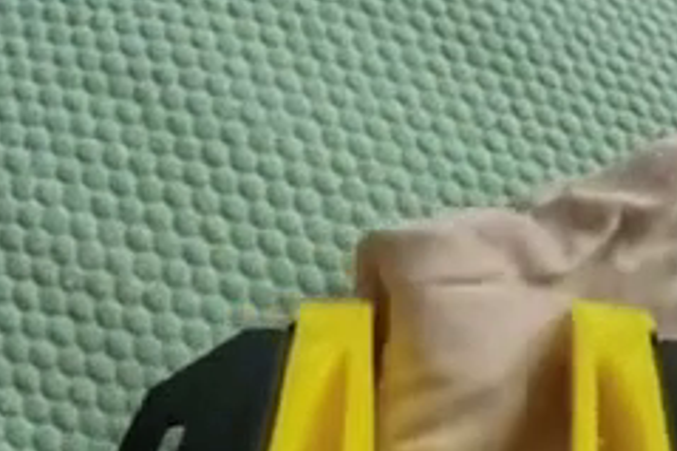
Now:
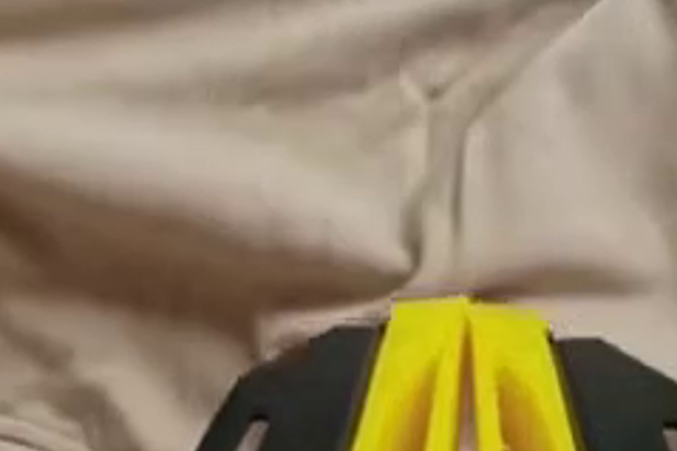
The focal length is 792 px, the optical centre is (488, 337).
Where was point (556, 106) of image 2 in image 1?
out of view
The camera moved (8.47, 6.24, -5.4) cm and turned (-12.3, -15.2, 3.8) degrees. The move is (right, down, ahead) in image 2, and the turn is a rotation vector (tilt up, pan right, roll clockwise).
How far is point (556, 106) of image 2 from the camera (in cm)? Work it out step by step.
Match in image 1: out of view, so can't triangulate
Depth by eye ≈ 20.8 cm
